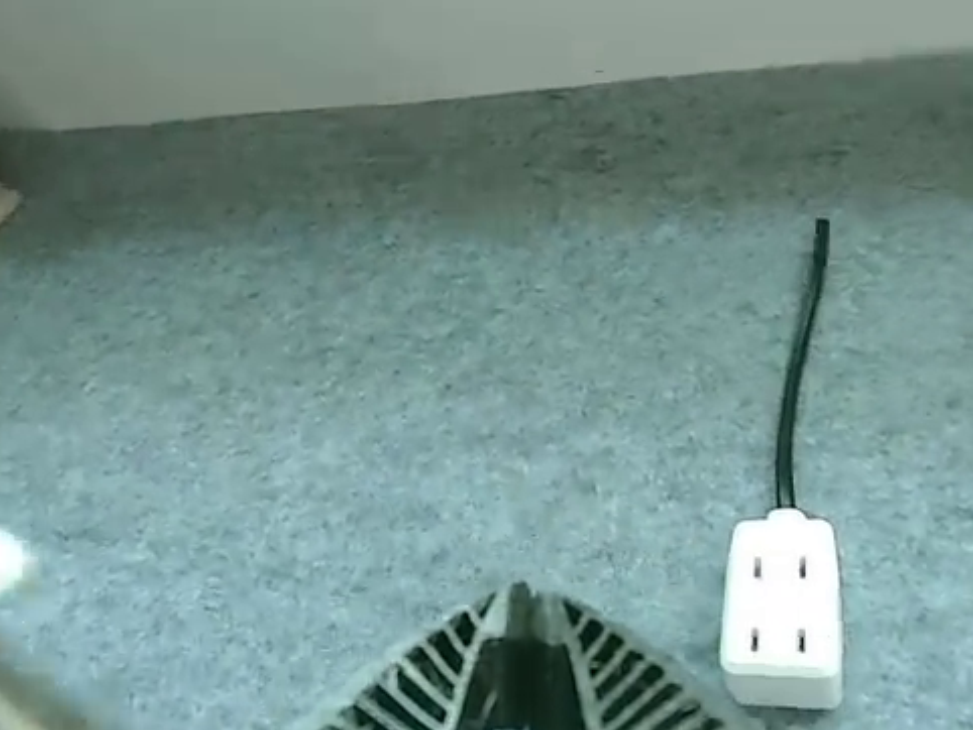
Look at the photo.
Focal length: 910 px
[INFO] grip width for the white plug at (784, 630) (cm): 3.0
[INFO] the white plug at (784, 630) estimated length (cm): 5.3
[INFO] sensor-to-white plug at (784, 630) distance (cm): 23.1
